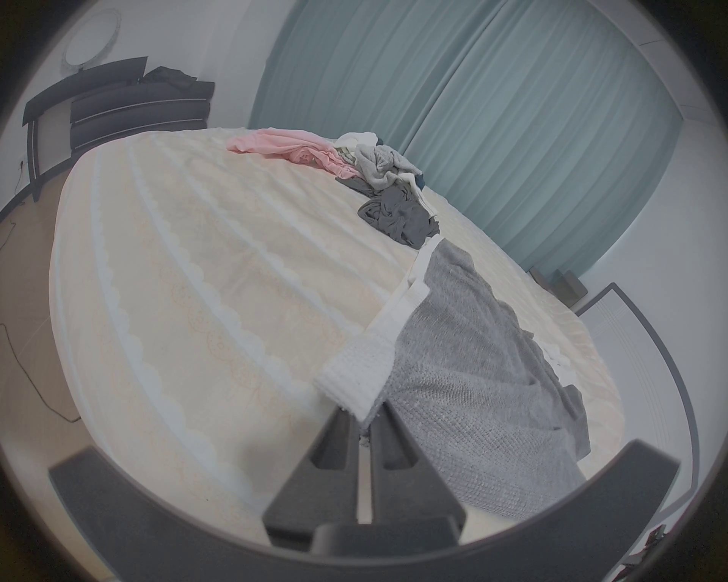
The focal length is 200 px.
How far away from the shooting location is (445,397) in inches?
6.31

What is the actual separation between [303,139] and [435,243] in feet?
1.32

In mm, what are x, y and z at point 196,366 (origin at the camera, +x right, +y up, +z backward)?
(-118, -54, -109)

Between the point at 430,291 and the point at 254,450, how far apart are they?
25.1 cm

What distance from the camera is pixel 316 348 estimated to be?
16.3cm

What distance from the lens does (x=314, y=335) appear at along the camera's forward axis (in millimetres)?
171

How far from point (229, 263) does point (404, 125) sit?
1.53 m

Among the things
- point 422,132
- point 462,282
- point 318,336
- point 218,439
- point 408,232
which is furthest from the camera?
point 422,132

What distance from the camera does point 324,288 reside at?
211mm

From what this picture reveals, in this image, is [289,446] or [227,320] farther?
[227,320]

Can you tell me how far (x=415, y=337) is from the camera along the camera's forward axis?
19.7 cm

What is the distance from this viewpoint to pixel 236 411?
10.6 centimetres

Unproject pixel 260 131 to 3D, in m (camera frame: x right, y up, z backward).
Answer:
(-0.250, 0.389, -0.365)

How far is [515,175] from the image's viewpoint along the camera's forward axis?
3.301ft

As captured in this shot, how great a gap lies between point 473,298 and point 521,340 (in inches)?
5.31

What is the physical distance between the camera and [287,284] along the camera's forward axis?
0.630 feet

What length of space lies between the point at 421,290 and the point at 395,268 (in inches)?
2.52

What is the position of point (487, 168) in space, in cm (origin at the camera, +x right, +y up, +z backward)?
(84.9, 83.5, -106.4)

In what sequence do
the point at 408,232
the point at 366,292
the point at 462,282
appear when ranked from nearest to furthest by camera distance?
1. the point at 366,292
2. the point at 462,282
3. the point at 408,232

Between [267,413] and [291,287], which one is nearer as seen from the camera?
[267,413]

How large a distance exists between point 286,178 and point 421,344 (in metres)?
0.39

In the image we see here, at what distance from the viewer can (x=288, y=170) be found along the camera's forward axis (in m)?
0.38

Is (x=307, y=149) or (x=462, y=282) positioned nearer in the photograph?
(x=462, y=282)
